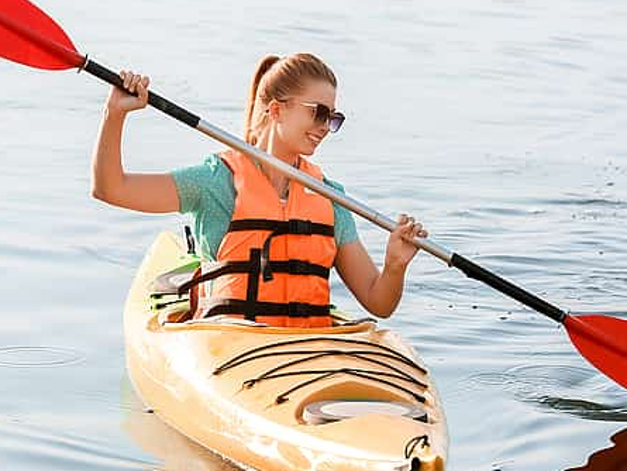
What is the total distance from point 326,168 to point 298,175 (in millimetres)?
8653

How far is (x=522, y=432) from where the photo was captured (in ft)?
31.8

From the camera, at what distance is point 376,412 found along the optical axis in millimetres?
7866

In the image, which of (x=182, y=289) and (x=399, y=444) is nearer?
(x=399, y=444)

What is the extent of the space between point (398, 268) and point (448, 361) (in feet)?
7.18

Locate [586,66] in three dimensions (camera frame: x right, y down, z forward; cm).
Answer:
(205, -126, 2575)

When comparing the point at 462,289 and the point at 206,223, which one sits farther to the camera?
the point at 462,289

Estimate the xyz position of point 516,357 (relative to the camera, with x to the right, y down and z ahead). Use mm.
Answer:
(675, 406, 11416)

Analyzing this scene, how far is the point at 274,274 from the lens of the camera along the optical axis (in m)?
9.12

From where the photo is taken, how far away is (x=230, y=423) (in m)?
8.39

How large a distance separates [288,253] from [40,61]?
0.89 metres

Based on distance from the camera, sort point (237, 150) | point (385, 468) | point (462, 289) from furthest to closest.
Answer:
point (462, 289) > point (237, 150) > point (385, 468)

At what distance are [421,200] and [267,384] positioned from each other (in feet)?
26.9

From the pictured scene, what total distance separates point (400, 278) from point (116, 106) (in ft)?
3.31

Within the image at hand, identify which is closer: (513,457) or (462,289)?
(513,457)

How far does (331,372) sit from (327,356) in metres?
0.23

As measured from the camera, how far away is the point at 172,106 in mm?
8957

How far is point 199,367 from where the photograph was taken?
8786 millimetres

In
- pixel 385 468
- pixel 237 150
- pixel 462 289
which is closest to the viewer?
pixel 385 468

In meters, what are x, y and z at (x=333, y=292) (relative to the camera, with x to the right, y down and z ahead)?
(0.07, 0.22, 13.01)

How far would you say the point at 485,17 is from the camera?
30.0 m

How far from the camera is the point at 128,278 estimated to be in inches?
513

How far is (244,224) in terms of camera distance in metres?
9.12
